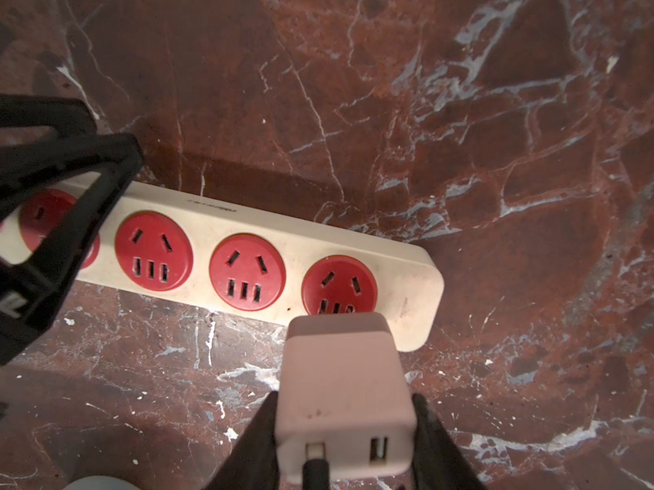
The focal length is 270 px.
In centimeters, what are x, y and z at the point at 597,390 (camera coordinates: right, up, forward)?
(17.5, -8.8, 16.6)

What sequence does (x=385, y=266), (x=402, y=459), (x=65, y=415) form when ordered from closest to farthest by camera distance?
(x=402, y=459), (x=385, y=266), (x=65, y=415)

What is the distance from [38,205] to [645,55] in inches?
11.26

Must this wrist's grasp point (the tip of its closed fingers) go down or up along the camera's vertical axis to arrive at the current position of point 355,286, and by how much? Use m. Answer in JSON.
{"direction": "up", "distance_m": 0.033}

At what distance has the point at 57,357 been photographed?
197mm

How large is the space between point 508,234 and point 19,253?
250 mm

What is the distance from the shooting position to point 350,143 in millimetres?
142

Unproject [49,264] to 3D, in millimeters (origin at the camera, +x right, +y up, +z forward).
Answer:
(-105, -7, 112)

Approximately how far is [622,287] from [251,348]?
22.4 cm

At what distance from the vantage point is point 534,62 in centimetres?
12.4

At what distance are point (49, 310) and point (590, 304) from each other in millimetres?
262

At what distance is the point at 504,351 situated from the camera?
0.165m

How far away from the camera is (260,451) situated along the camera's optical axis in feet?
0.233

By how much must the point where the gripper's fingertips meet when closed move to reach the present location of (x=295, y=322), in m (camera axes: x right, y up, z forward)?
(-0.019, 0.022, 0.016)

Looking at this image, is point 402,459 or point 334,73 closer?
point 402,459

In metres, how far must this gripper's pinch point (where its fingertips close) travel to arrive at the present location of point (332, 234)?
0.070

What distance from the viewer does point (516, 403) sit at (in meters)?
0.174

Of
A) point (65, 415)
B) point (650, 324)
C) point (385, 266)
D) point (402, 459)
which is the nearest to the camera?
point (402, 459)

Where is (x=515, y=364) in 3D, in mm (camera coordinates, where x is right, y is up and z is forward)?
(120, -70, 167)

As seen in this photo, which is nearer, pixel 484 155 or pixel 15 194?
pixel 15 194

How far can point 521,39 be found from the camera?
12.2 cm

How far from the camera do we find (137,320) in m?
0.183

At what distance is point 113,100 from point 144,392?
0.173 meters

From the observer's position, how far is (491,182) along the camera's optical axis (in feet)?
0.459

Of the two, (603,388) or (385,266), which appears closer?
(385,266)

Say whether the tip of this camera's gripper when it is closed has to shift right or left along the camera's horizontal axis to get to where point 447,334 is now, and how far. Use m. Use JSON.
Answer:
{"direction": "right", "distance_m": 0.068}

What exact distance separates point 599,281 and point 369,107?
0.159m
